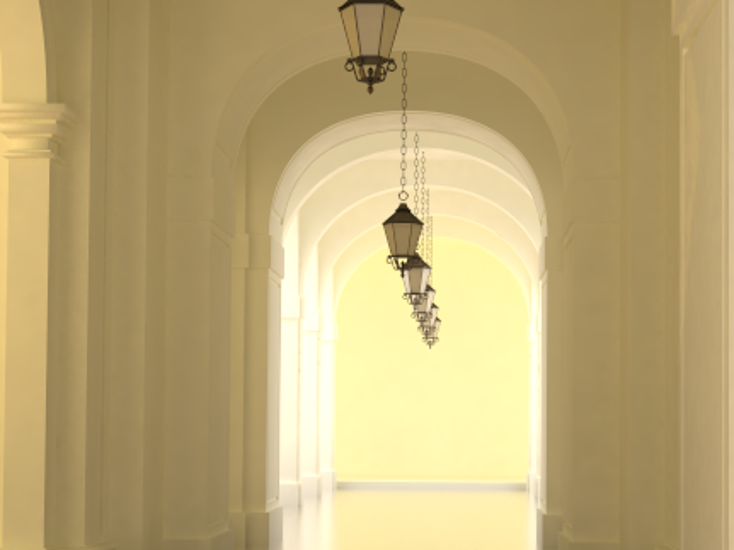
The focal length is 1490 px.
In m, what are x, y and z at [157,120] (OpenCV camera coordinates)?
(-1.99, -1.47, 14.52)

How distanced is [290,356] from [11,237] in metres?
15.7

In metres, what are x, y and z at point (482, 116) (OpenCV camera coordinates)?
(1.51, -2.04, 19.44)

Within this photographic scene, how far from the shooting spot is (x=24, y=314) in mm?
12806

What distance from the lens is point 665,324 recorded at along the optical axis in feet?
44.2

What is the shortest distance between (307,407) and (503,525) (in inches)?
385

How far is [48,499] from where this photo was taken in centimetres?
1277

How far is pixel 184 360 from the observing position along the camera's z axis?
1482 cm

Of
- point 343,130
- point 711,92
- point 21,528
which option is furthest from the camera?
point 343,130

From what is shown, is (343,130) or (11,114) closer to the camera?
(11,114)

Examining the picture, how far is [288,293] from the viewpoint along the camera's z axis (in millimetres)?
28475

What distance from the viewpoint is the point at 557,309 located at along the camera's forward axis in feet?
62.8

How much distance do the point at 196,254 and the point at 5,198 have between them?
88.5 inches

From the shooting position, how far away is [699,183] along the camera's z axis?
696 centimetres

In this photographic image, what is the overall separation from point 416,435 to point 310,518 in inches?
662

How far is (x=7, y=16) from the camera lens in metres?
12.8

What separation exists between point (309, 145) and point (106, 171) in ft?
20.6

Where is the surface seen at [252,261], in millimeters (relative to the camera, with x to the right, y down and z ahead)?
(-1463, -162, 19397)

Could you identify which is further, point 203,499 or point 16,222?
point 203,499

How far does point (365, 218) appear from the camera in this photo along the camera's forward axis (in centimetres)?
3245

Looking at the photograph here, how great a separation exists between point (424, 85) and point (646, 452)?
7510mm

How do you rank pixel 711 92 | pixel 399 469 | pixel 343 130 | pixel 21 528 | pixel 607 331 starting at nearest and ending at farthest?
pixel 711 92 → pixel 21 528 → pixel 607 331 → pixel 343 130 → pixel 399 469

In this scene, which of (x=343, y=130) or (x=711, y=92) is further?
(x=343, y=130)
